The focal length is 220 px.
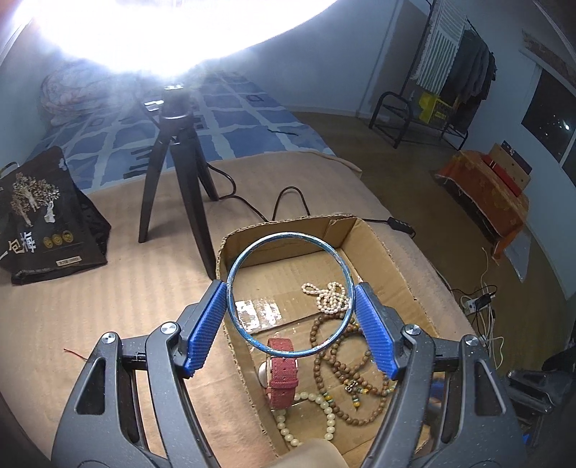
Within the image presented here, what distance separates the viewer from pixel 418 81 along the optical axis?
120.9 centimetres

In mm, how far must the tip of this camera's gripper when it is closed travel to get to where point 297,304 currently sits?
112

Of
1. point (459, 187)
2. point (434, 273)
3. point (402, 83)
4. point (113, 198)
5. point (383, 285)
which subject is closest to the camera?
point (383, 285)

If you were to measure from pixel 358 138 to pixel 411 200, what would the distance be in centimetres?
65.0

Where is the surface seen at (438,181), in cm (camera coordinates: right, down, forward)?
(106.5, -32.1, 129.7)

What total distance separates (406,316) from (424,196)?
117.2 cm

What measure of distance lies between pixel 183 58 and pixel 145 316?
0.24 m

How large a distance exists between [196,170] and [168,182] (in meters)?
0.18

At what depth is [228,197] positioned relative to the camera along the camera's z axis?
1.073 feet

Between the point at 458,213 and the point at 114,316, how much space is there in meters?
1.60

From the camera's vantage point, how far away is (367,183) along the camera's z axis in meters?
1.08

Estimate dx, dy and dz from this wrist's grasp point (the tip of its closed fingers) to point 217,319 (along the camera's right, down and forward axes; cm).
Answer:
(-3.3, 0.9, -3.5)

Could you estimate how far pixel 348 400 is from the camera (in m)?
0.16

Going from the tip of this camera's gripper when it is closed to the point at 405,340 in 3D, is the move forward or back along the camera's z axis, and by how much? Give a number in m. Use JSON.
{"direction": "back", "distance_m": 0.063}

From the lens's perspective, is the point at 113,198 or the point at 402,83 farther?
the point at 402,83

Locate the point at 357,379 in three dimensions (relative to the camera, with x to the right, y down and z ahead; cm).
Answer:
(6.9, 15.3, 17.6)

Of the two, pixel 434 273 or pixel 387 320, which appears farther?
pixel 434 273

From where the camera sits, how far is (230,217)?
305mm

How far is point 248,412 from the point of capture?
0.15m

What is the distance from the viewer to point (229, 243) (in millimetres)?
212

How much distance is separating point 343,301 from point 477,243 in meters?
1.27

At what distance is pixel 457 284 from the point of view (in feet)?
2.40

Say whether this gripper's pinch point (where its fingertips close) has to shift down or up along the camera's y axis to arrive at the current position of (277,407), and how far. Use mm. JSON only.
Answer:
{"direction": "down", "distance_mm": 104}

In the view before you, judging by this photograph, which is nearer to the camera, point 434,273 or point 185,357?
point 185,357

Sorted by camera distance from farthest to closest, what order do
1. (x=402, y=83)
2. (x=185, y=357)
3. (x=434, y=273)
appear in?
1. (x=402, y=83)
2. (x=434, y=273)
3. (x=185, y=357)

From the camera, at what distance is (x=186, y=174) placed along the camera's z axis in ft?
0.59

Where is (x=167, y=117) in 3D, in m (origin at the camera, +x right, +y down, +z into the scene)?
(-0.100, -0.090, 0.146)
